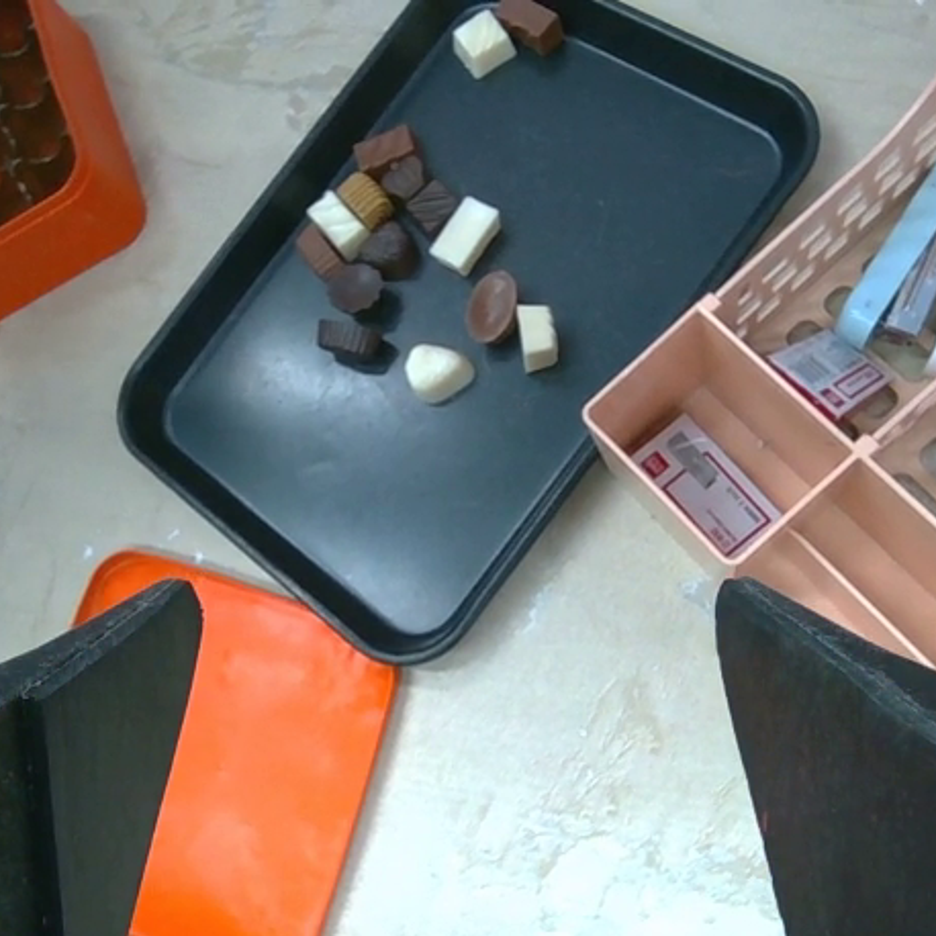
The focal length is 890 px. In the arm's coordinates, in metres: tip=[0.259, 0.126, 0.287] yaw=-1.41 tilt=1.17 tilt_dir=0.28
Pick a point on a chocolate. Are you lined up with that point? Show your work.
Chocolate: pixel (493, 305)
Where the gripper would land if lowered vertically: (625, 687)
Gap right in the picture ≈ -0.054 m
Gap up in the picture ≈ 0.185 m
Picture right, in the arm's axes = (cos(yaw), sin(yaw)) = (cos(-1.41), sin(-1.41)) = (0.160, -0.987)
Picture up, in the arm's axes = (-sin(yaw), cos(yaw)) = (0.987, 0.160)
Move = gap right × picture right + gap up × picture up = -0.054 × (0.160, -0.987) + 0.185 × (0.987, 0.160) = (0.174, 0.083) m
Goal = tip + move = (0.259, 0.126) + (0.174, 0.083) = (0.433, 0.209) m
Distance to move = √(0.174² + 0.083²) = 0.193 m
Lined up (within 0.02 m)? 0.193 ≥ 0.02, so no
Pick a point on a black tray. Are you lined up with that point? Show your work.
Black tray: pixel (636, 144)
Where the gripper would land if lowered vertically: (625, 687)
Gap right in the picture ≈ 0.021 m
Gap up in the picture ≈ 0.277 m
Picture right, in the arm's axes = (cos(yaw), sin(yaw)) = (cos(-1.41), sin(-1.41)) = (0.160, -0.987)
Picture up, in the arm's axes = (-sin(yaw), cos(yaw)) = (0.987, 0.160)
Move = gap right × picture right + gap up × picture up = 0.021 × (0.160, -0.987) + 0.277 × (0.987, 0.160) = (0.277, 0.024) m
Goal = tip + move = (0.259, 0.126) + (0.277, 0.024) = (0.536, 0.150) m
Distance to move = √(0.277² + 0.024²) = 0.278 m
Lined up (within 0.02 m)? 0.278 ≥ 0.02, so no
